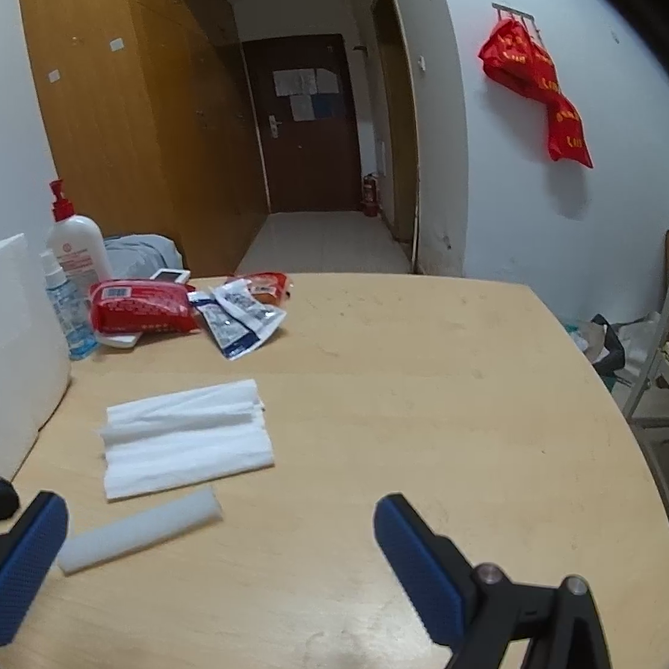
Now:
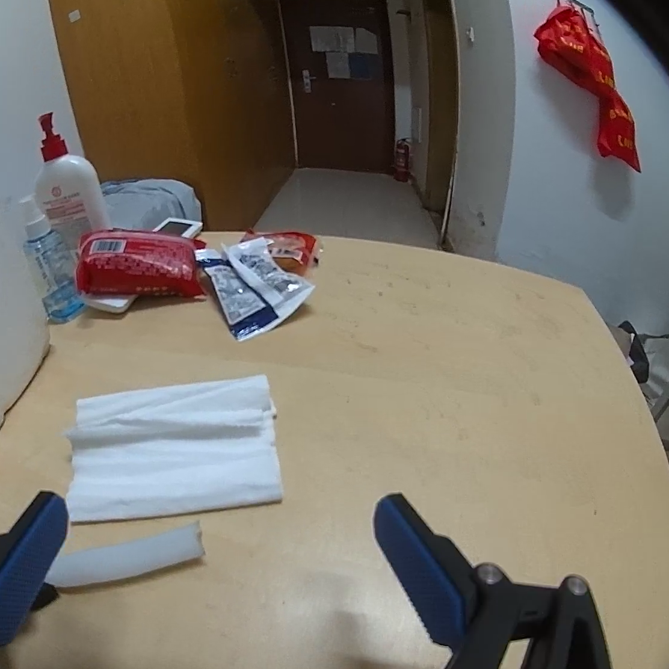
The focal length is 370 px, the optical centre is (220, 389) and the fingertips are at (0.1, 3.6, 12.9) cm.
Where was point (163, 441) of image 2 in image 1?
[177, 433]
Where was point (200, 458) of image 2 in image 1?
[208, 441]
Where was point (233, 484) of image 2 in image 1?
[235, 454]
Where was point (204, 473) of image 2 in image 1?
[212, 450]
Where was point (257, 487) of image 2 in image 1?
[254, 454]
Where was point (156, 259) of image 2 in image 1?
[157, 301]
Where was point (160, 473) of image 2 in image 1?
[178, 455]
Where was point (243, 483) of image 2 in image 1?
[243, 453]
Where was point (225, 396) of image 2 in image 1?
[224, 395]
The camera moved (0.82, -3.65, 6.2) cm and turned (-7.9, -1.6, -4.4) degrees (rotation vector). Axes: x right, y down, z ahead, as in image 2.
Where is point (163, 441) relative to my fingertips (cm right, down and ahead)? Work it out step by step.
Match in image 1: (177, 433)
Lens distortion: small
With the camera's turn undone = (177, 433) rotated by (7.9, 1.6, 4.4) degrees = (186, 379)
Disparity in y = 379 − 441 = -62 px
Pixels from centre = 379 − 389 = -10 px
Depth = (focal length × move down − pixels from centre × move ahead) / disparity = (370 × (-3.65) − (-10) × 6.2) / (-62) = (-1350.5 − (-62)) / (-62) = -1288.5 / (-62) = 20.8 cm
Right of the camera = (x − centre x) × depth / focal length = (163 − 220) × 20.8 / 370 = -3.2 cm
Down from the camera = (y − centre y) × depth / focal length = (441 − 389) × 20.8 / 370 = 2.9 cm
From the fingertips = (right, down, depth) − fingertips = (-3.2, 2.9, 20.8) − (0.1, 3.6, 12.9) = (-3.3, -0.7, 7.9) cm
Is that point where the fingertips would close? no
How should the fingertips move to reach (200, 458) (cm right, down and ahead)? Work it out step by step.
Match in image 1: (208, 441)
Lens distortion: small
With the camera's turn undone = (208, 441) rotated by (7.9, 1.6, 4.4) degrees = (216, 389)
Disparity in y = 389 − 458 = -69 px
Pixels from centre = 389 − 389 = 0 px
Depth = (focal length × move down − pixels from centre × move ahead) / disparity = (370 × (-3.65) − 0 × 6.2) / (-69) = (-1350.5 − 0) / (-69) = -1350.5 / (-69) = 19.6 cm
Right of the camera = (x − centre x) × depth / focal length = (200 − 220) × 19.6 / 370 = -1.1 cm
Down from the camera = (y − centre y) × depth / focal length = (458 − 389) × 19.6 / 370 = 3.7 cm
From the fingertips = (right, down, depth) − fingertips = (-1.1, 3.7, 19.6) − (0.1, 3.6, 12.9) = (-1.2, 0.1, 6.7) cm
Is that point where the fingertips would close? no
